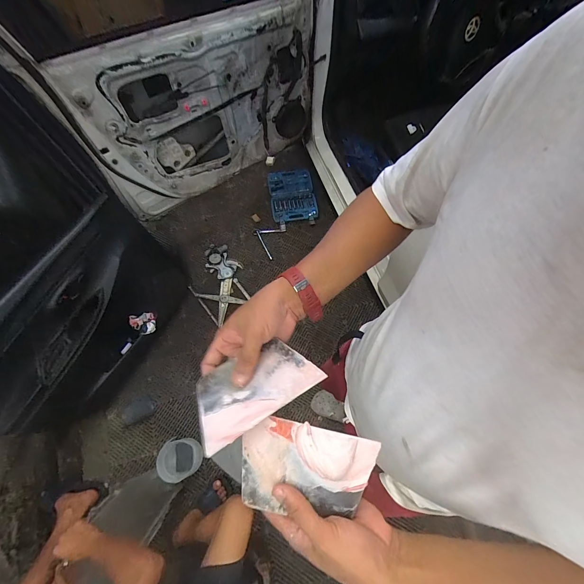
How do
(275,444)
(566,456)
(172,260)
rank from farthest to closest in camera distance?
(172,260)
(275,444)
(566,456)

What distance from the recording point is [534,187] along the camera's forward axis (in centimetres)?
20.0

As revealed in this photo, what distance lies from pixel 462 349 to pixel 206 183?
4.694ft

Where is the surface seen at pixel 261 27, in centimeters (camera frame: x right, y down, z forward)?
(-11.5, -99.8, 109.2)

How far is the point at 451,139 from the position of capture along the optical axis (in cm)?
29.2

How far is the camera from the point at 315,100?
146.8 cm

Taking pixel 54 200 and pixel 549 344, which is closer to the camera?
pixel 549 344

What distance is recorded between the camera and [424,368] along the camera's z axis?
0.288m

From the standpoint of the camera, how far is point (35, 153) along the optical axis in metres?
1.001

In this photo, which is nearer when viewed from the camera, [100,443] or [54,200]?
[54,200]

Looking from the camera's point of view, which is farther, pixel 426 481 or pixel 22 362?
pixel 22 362

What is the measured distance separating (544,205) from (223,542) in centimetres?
106.5

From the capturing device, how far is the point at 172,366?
142.5cm

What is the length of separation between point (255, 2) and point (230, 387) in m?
1.423

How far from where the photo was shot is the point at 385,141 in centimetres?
143.0

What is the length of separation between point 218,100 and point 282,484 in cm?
136.8

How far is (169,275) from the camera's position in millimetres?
1486

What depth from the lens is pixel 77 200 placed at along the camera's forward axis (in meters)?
1.104

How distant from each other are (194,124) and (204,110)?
0.244 feet

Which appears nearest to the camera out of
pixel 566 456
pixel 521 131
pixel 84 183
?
pixel 566 456

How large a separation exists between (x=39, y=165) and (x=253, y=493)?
50.08 inches

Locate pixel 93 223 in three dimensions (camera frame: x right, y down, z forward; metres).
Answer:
(-0.781, -0.271, 1.138)

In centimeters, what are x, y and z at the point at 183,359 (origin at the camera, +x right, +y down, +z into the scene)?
(-54.4, 33.7, 145.2)
